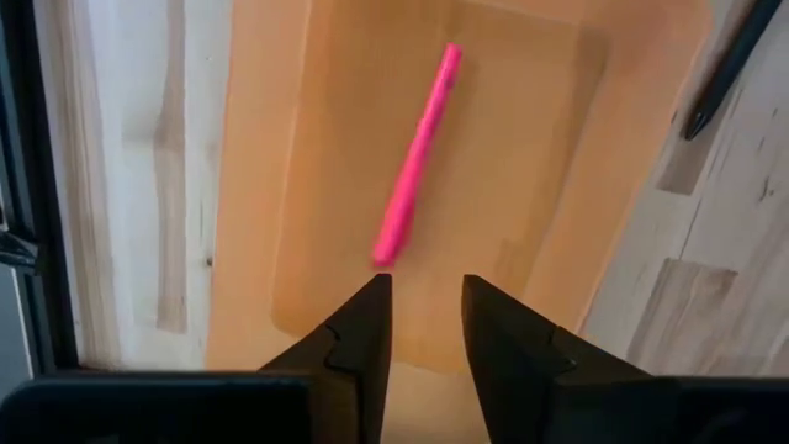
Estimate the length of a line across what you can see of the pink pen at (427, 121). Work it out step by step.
Physical span ≈ 14.0 cm
Edges: (383, 265), (451, 43)
Span in pixels = √((451 − 383)² + (265 − 43)²) = 232 px
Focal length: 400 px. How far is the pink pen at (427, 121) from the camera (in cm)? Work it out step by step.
Depth = focal length × physical span ÷ span in pixels = 400 × 14.0 ÷ 232 = 24.1 cm
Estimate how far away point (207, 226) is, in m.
0.270
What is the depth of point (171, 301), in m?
0.291
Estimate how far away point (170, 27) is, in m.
0.232
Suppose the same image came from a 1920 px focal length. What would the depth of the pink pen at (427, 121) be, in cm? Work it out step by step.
Depth = focal length × physical span ÷ span in pixels = 1920 × 14.0 ÷ 232 = 115.9 cm
